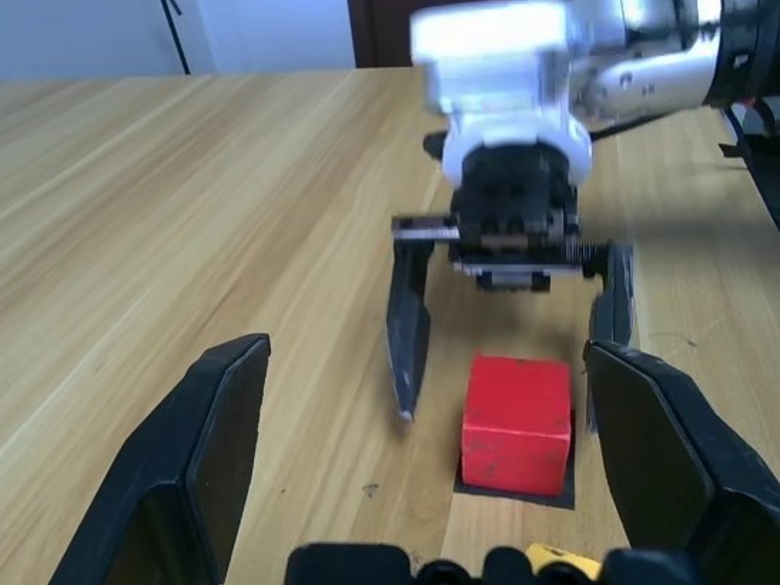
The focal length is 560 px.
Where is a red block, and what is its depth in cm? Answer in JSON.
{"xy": [515, 437], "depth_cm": 20.3}
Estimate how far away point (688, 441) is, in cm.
8.3
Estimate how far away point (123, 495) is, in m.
0.072
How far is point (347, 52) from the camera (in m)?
2.274
